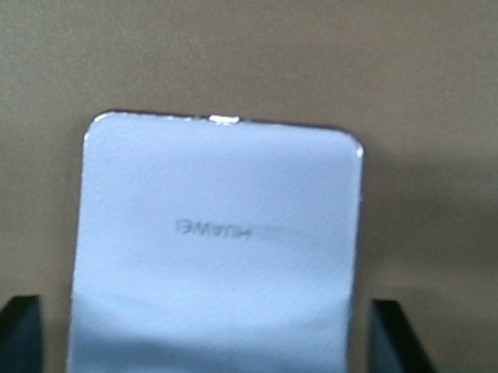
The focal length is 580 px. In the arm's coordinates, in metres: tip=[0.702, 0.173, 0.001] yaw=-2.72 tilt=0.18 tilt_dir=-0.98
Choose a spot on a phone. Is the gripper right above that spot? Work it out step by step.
Phone: at (212, 283)
Spot straight below the gripper: (211, 316)
Error right in the image ≈ 0.001 m
Error up in the image ≈ 0.013 m
Image right, in the arm's axes = (cos(yaw), sin(yaw)) = (cos(-2.72), sin(-2.72)) = (-0.912, -0.409)
Image up, in the arm's axes = (-sin(yaw), cos(yaw)) = (0.409, -0.912)
Move = error right × image right + error up × image up = 0.001 × (-0.912, -0.409) + 0.013 × (0.409, -0.912) = (0.004, -0.012) m
Goal = tip + move = (0.702, 0.173) + (0.004, -0.012) = (0.706, 0.161) m
Length of the move = √(0.004² + (-0.012)²) = 0.013 m
Lined up (within 0.02 m)? 0.013 < 0.02, so yes
